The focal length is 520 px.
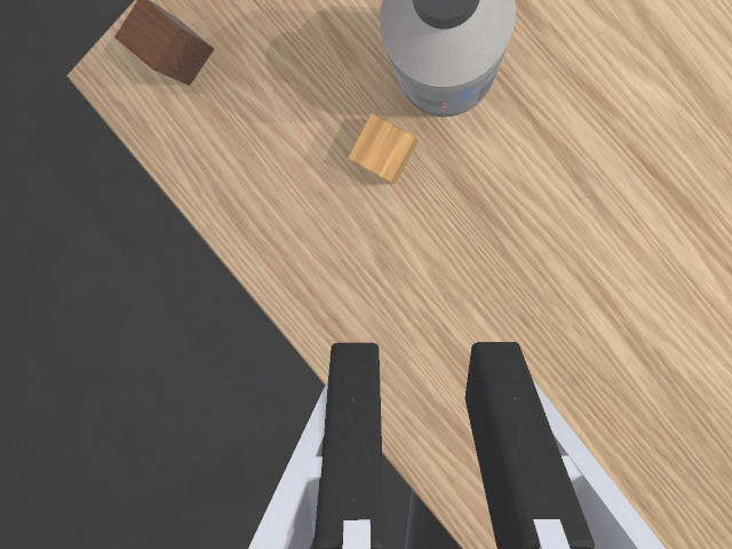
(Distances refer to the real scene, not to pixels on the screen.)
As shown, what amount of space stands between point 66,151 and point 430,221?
1.295 m

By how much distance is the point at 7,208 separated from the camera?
1.388 meters

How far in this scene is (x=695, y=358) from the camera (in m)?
0.358

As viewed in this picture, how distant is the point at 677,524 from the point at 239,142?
0.424m

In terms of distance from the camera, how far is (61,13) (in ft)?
4.221

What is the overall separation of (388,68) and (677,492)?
0.365 m

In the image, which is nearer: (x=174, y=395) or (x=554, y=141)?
(x=554, y=141)

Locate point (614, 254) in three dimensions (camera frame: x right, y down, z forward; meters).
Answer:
(0.170, -0.014, 0.356)

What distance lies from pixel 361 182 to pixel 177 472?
1319 millimetres

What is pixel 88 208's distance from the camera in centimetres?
135.2

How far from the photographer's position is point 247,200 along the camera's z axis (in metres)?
0.390

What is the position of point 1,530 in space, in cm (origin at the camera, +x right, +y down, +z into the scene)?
(-108.4, 76.1, 154.7)

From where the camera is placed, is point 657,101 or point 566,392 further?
point 566,392

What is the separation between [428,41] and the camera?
0.240m

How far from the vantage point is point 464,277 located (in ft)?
1.227

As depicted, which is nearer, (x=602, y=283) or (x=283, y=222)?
(x=602, y=283)

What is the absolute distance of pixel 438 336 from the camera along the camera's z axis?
0.383 m
